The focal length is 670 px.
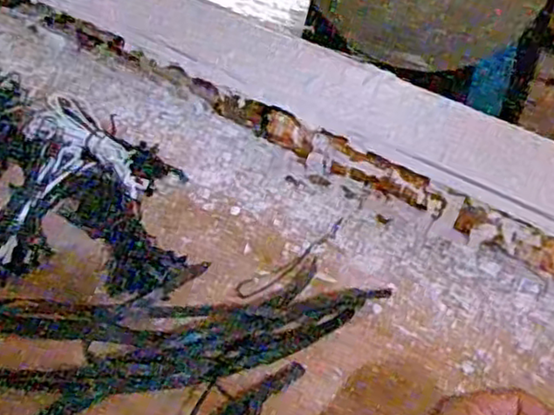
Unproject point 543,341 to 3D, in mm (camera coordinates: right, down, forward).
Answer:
(227, 115, 569)

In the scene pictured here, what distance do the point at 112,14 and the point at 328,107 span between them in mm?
282

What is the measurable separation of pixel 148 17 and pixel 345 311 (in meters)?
0.41

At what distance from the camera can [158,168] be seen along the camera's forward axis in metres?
0.67

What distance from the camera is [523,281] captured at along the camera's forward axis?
613mm

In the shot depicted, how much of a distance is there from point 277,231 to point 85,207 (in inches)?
7.00

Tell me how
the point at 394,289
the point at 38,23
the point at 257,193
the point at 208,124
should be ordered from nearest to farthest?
1. the point at 394,289
2. the point at 257,193
3. the point at 208,124
4. the point at 38,23

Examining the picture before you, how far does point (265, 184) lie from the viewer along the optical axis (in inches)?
26.88

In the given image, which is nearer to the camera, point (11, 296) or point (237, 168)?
point (11, 296)

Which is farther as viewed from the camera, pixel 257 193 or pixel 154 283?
pixel 257 193

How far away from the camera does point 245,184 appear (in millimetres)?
679

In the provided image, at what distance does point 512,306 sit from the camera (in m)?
0.59

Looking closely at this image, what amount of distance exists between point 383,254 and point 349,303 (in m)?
0.07

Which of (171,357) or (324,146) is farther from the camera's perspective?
(324,146)

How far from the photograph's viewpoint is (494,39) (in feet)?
2.83

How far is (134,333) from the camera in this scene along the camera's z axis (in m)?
0.52

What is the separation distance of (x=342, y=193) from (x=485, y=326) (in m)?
0.19

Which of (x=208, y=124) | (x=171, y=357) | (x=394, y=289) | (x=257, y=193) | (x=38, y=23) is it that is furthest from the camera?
(x=38, y=23)

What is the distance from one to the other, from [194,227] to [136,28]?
27.0cm

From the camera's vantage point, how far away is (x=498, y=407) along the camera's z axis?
0.40 m

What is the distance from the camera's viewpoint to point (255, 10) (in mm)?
2504

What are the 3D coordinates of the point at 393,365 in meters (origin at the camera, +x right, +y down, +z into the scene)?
(0.094, 0.129, 0.536)

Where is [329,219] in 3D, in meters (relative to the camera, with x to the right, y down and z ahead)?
(0.051, 0.013, 0.653)
